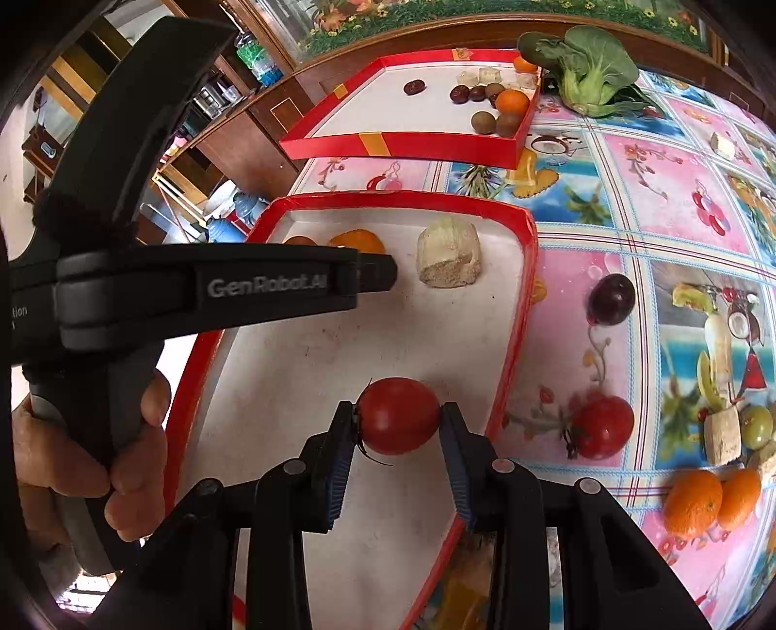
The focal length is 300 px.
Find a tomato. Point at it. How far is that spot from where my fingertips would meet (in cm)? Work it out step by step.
Where the fingertips would meet: pixel (398, 415), depth ≈ 12.9 cm
Tomato: pixel (400, 414), depth ≈ 10.5 cm
Ahead = object depth − fingertip depth = 10.5 − 12.9 = -2.4 cm
Right of the fingertips ≈ 0.0 cm
Down from the fingertips ≈ -0.7 cm
Distance = √(ahead² + right² + down²) = √((-2.4)² + 0.0² + (-0.7)²) = 2.5 cm
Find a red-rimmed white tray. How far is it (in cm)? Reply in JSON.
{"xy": [367, 117], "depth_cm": 28.7}
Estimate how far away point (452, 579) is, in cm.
11.5
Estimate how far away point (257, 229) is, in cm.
21.5
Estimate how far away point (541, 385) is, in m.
0.141
